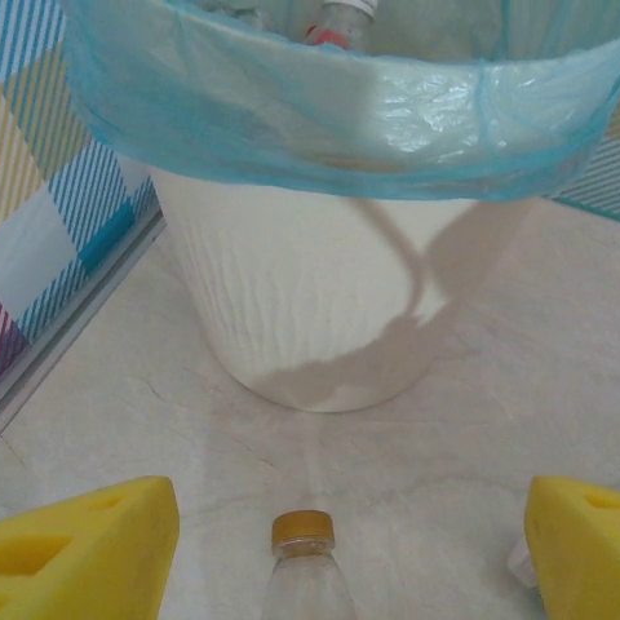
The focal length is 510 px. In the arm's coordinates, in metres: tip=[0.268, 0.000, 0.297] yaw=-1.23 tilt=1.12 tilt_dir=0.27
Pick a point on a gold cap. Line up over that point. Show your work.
Gold cap: pixel (301, 527)
Spot straight below the gripper: below the picture
Gap right in the picture ≈ 0.002 m
Gap up in the picture ≈ 0.058 m
Picture right, in the arm's axes = (cos(yaw), sin(yaw)) = (cos(-1.23), sin(-1.23)) = (0.334, -0.942)
Picture up, in the arm's axes = (-sin(yaw), cos(yaw)) = (0.942, 0.334)
Move = gap right * picture right + gap up * picture up = 0.002 * (0.334, -0.942) + 0.058 * (0.942, 0.334) = (0.055, 0.017) m
Goal = tip + move = (0.268, 0.000) + (0.055, 0.017) = (0.323, 0.017) m
Distance to move = sqrt(0.055^2 + 0.017^2) = 0.058 m
Lined up before the move (within 0.02 m)? 0.058 >= 0.02, so no
